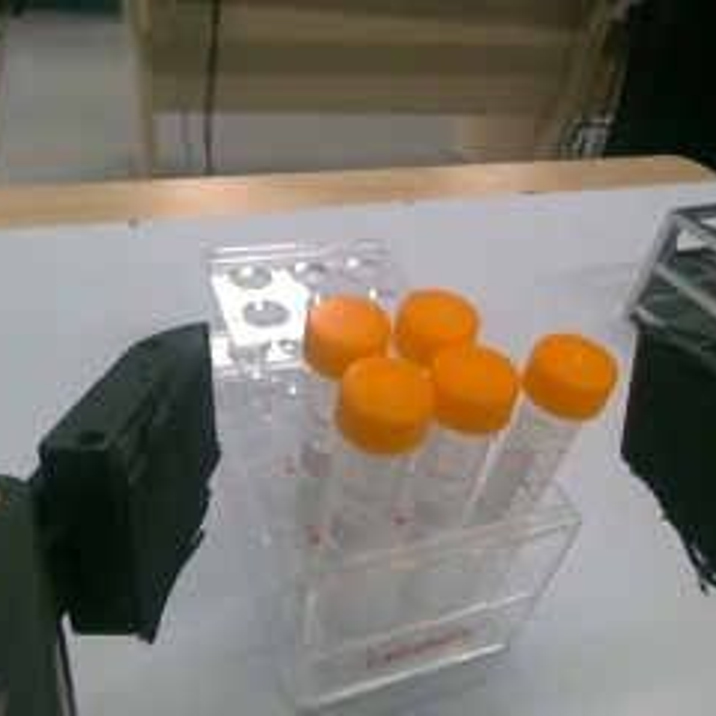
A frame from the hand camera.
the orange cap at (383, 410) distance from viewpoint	13.5 cm
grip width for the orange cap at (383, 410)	2.0 cm
